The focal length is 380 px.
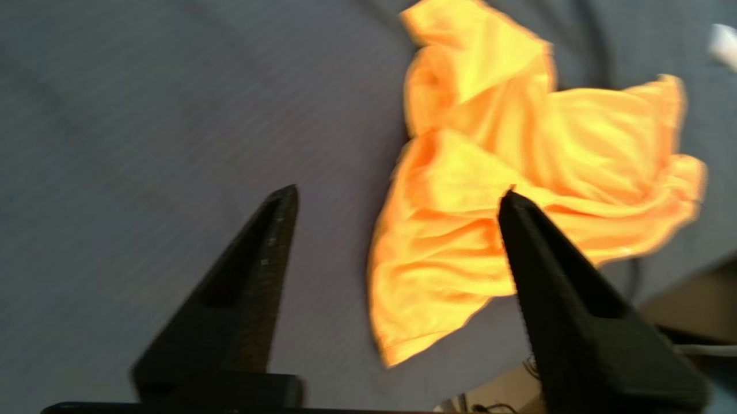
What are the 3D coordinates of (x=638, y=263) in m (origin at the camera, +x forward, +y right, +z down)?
(0.491, 0.365, 0.065)

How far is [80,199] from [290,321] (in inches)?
5.54

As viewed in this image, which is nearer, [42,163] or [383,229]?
[42,163]

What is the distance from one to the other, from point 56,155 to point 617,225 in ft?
1.68

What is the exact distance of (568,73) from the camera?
416 millimetres

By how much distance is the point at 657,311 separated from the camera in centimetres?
124.6

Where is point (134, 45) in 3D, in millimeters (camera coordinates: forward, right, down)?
(199, -126, -92)

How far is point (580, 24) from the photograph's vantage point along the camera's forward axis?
429 millimetres

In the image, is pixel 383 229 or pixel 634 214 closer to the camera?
pixel 383 229

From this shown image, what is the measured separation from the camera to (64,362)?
0.619 feet

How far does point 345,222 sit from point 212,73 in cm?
13.0

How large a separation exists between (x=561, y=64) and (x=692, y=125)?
1.254 ft

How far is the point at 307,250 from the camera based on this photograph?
25.9 cm

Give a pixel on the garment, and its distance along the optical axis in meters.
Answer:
[547, 144], 0.382 meters

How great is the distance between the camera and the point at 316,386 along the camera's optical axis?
27.1 cm

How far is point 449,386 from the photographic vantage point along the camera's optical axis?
0.35 metres

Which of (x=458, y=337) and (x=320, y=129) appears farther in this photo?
(x=458, y=337)

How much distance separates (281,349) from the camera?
0.25m
